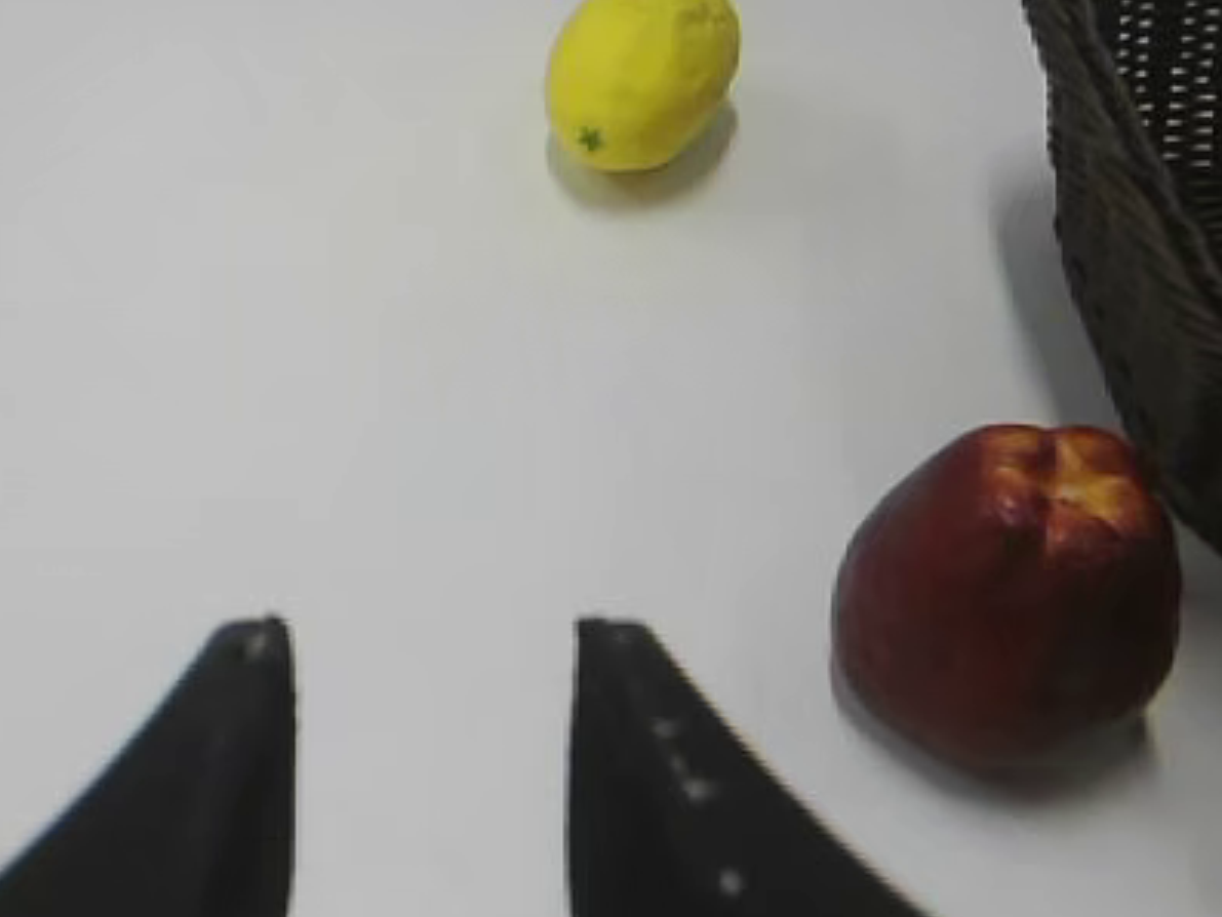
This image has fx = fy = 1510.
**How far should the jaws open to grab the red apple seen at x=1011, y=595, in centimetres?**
8.1 cm

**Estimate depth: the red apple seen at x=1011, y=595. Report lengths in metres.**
0.317 m

